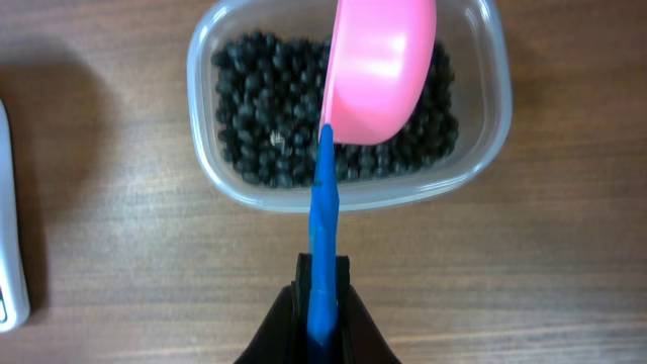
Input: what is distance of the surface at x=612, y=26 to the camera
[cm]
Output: Roughly 22.5 centimetres.
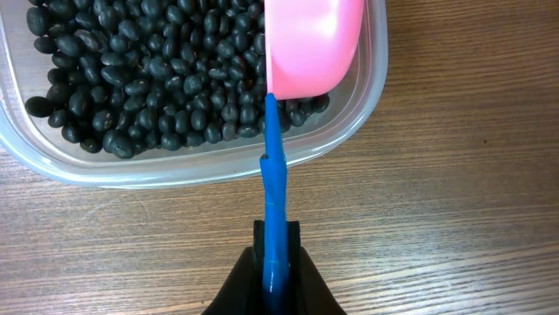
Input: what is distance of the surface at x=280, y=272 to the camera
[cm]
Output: Roughly 7.3 centimetres.
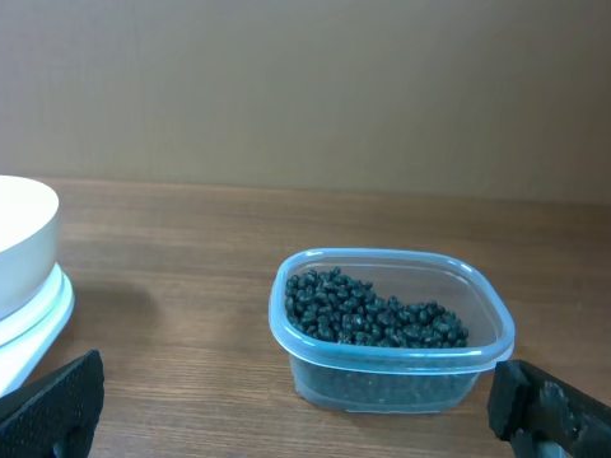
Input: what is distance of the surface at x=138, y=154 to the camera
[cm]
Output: Roughly 60.6 centimetres.
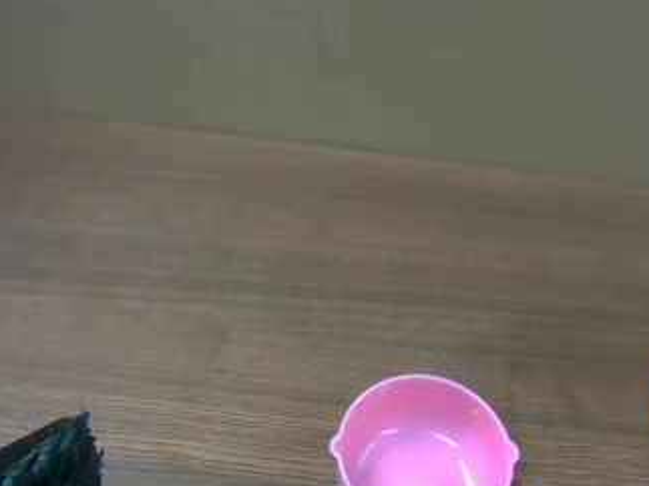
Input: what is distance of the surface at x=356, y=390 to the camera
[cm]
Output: Roughly 34.9 centimetres.
